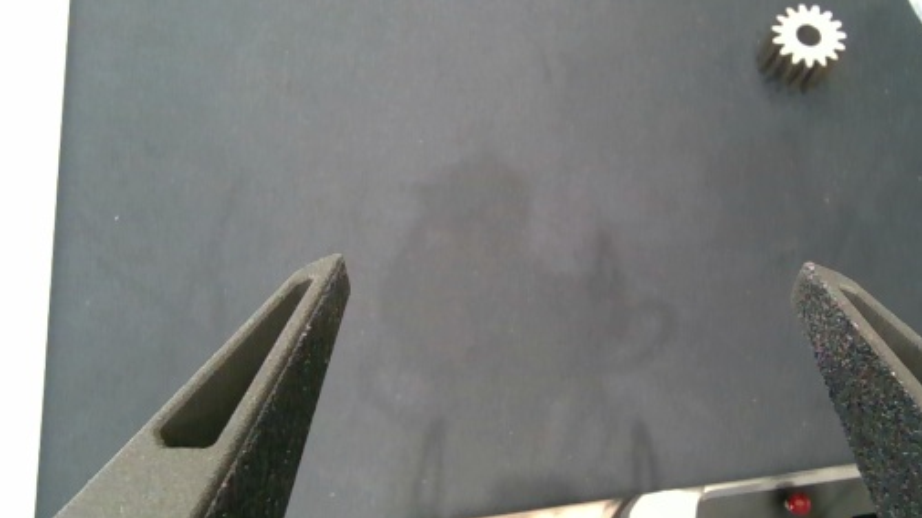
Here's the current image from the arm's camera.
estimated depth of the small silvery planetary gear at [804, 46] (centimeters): 34.0
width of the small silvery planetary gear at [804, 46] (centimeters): 3.9
